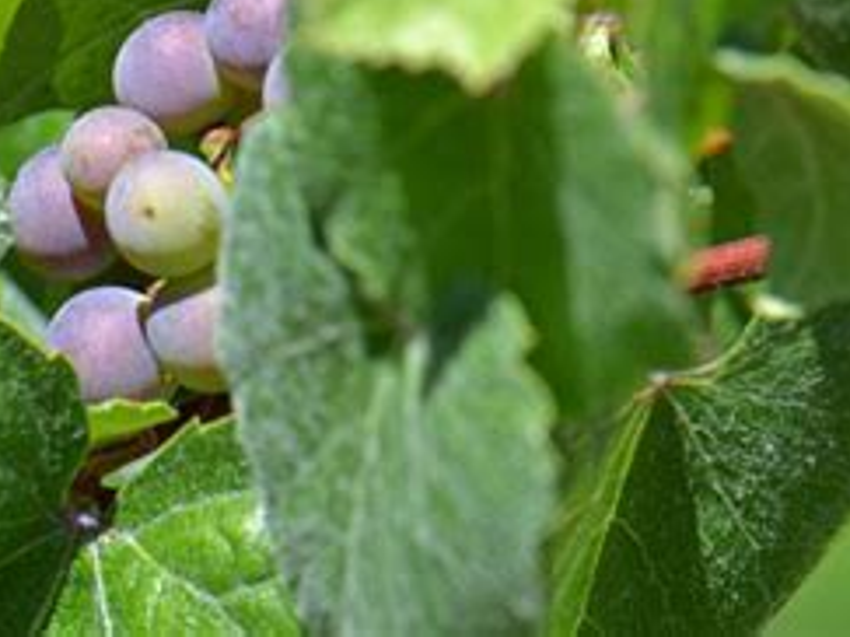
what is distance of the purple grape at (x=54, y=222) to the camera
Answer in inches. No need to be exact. It's roughly 22 inches from the lens.
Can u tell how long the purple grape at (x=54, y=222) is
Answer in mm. That's around 15 millimeters.
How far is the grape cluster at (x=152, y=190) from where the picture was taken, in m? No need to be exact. 0.52 meters or so.
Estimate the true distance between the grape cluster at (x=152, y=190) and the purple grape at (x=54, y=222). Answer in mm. 30 millimeters or so.
